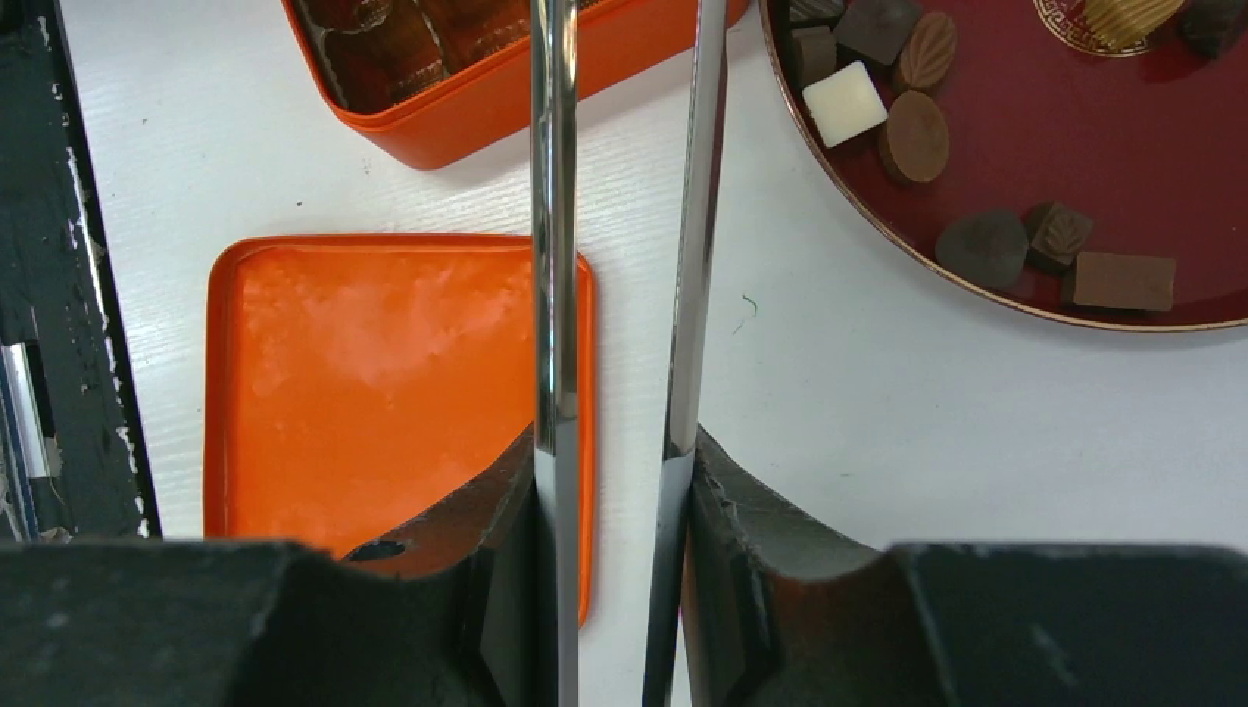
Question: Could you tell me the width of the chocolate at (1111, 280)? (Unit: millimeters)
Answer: 21 millimetres

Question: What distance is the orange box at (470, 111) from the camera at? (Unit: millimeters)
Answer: 268 millimetres

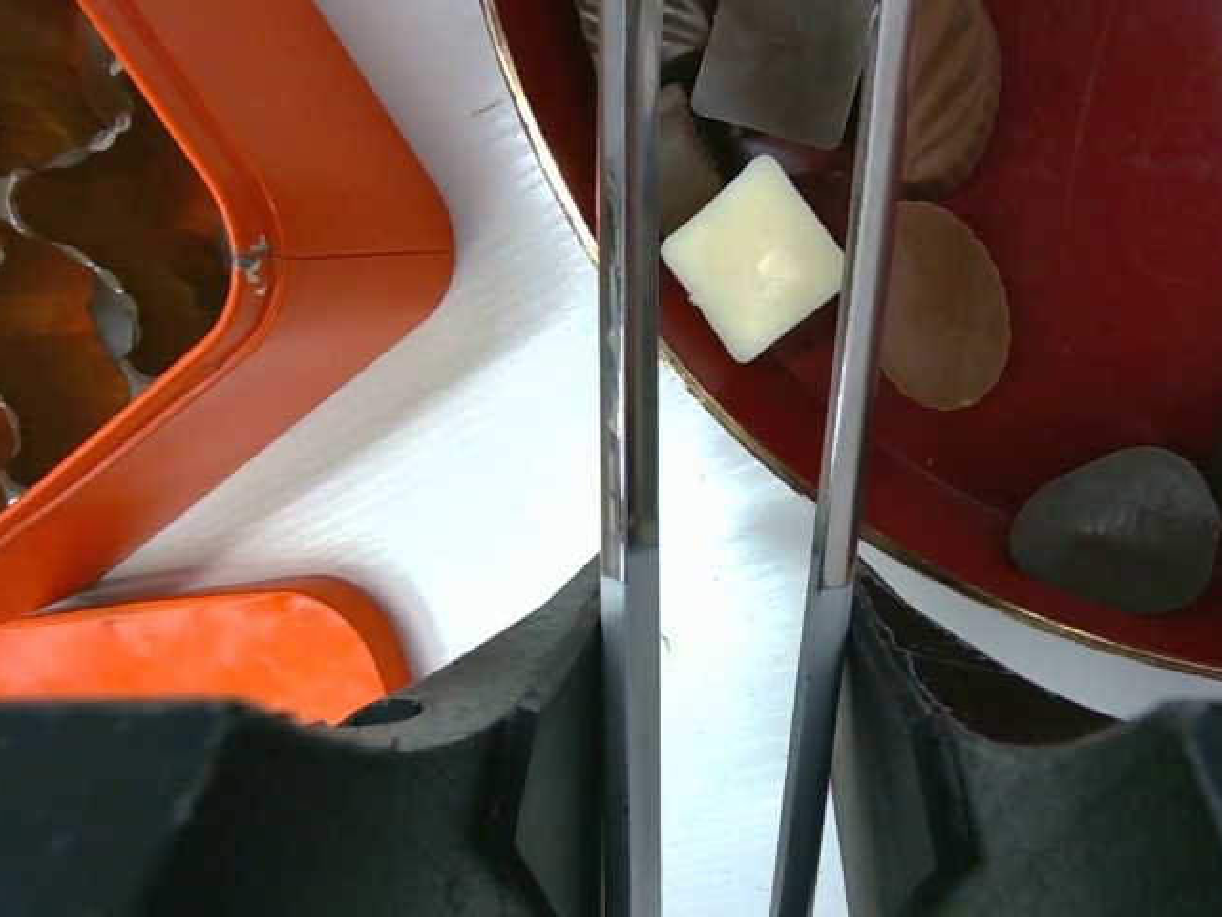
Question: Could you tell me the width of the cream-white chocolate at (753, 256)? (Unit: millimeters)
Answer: 27 millimetres

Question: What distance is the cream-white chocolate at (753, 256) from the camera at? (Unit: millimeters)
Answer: 148 millimetres

